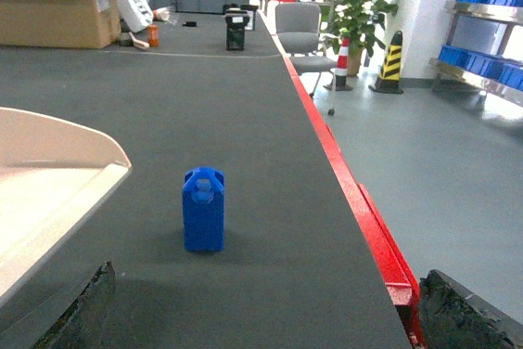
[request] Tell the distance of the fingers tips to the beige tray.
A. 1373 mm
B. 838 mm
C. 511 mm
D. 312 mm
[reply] D
